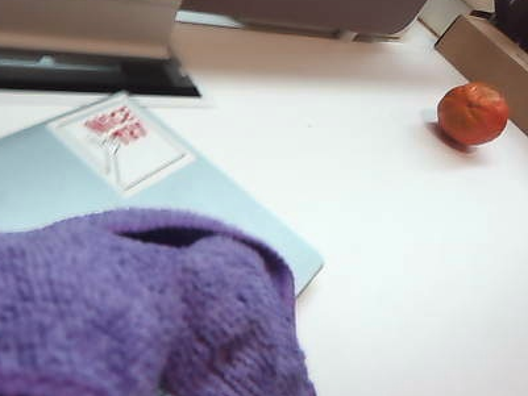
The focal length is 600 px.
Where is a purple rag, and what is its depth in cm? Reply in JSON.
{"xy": [54, 347], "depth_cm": 9.0}
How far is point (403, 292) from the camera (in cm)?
50.1
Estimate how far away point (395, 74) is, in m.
0.849
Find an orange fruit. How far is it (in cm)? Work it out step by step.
Position in the image: (473, 112)
Opposite edges: (446, 141), (496, 91)
Size in the image = √((496 - 446)² + (141 - 91)²) = 71 px
Actual size ≈ 8.3 cm
Depth = focal length × actual size / size in the image = 600 × 8.3 / 71 = 70.1 cm
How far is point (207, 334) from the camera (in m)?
0.113
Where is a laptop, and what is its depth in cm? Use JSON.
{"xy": [1, 195], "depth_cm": 39.1}
